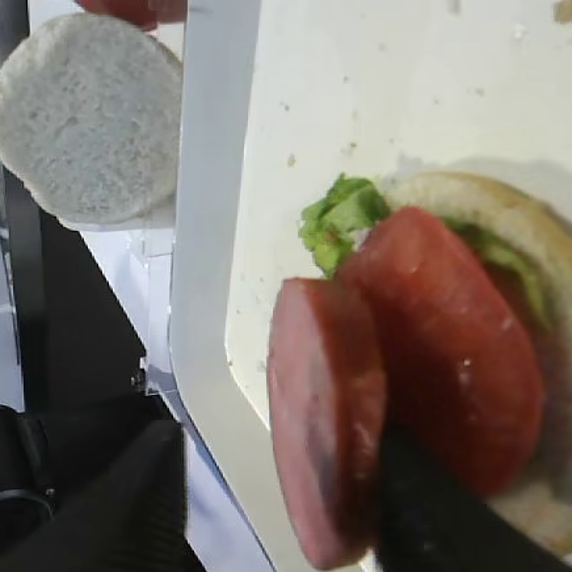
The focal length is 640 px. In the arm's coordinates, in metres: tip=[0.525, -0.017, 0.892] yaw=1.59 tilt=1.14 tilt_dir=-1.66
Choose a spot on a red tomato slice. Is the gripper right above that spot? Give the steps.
Red tomato slice: at (448, 356)
Going straight down, the gripper lands at: (306, 465)
Error right in the image ~ 0.003 m
Error up in the image ~ 0.019 m
Image right, in the arm's axes = (cos(yaw), sin(yaw)) = (cos(1.59), sin(1.59)) = (-0.019, 1.000)
Image up, in the arm's axes = (-sin(yaw), cos(yaw)) = (-1.000, -0.019)
Move = error right * image right + error up * image up = 0.003 * (-0.019, 1.000) + 0.019 * (-1.000, -0.019) = (-0.019, 0.003) m
Goal = tip + move = (0.525, -0.017) + (-0.019, 0.003) = (0.506, -0.014) m
Length of the move = sqrt((-0.019)**2 + 0.003**2) = 0.019 m
Lined up (within 0.02 m)? 0.019 < 0.02, so yes
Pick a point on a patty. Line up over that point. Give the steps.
Patty: at (328, 434)
Going straight down, the gripper lands at: (306, 465)
Error right in the image ~ 0.009 m
Error up in the image ~ 0.012 m
Image right, in the arm's axes = (cos(yaw), sin(yaw)) = (cos(1.59), sin(1.59)) = (-0.019, 1.000)
Image up, in the arm's axes = (-sin(yaw), cos(yaw)) = (-1.000, -0.019)
Move = error right * image right + error up * image up = 0.009 * (-0.019, 1.000) + 0.012 * (-1.000, -0.019) = (-0.012, 0.009) m
Goal = tip + move = (0.525, -0.017) + (-0.012, 0.009) = (0.513, -0.008) m
Length of the move = sqrt((-0.012)**2 + 0.009**2) = 0.015 m
Lined up before the move (within 0.02 m)? 0.015 < 0.02, so yes
